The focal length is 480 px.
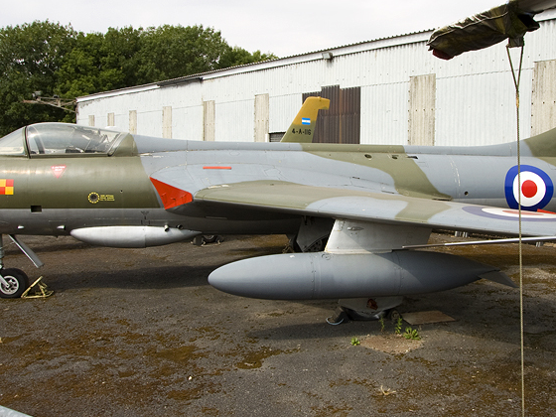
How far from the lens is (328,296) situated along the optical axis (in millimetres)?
5756

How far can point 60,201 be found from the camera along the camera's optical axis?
26.1ft

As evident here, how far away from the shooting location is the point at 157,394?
4.76 m

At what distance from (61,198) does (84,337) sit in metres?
2.55

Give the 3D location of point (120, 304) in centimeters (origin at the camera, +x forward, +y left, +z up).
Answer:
(775, 236, -145)

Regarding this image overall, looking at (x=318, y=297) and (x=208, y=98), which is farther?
(x=208, y=98)

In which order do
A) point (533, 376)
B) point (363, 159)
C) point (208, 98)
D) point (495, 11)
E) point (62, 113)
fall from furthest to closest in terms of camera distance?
point (62, 113) → point (208, 98) → point (363, 159) → point (533, 376) → point (495, 11)

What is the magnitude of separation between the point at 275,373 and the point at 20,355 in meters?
2.93

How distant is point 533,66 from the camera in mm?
12428

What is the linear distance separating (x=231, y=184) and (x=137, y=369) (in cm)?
311

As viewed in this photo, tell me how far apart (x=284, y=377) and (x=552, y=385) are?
8.75ft

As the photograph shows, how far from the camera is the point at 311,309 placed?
24.1ft

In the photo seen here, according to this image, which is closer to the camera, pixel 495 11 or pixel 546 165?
pixel 495 11

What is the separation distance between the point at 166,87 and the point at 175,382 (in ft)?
76.5

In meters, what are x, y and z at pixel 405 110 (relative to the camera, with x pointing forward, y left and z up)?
(15.17, -4.14, 3.16)

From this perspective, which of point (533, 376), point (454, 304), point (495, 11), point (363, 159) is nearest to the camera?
point (495, 11)

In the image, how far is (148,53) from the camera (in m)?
55.2

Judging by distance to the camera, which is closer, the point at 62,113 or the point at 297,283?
the point at 297,283

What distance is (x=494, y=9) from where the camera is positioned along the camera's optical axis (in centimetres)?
285

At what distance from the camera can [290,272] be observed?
5671 mm

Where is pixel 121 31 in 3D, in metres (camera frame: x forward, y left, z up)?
(57.85, 17.83, 20.59)

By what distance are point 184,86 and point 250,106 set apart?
562 cm

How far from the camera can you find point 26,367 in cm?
548
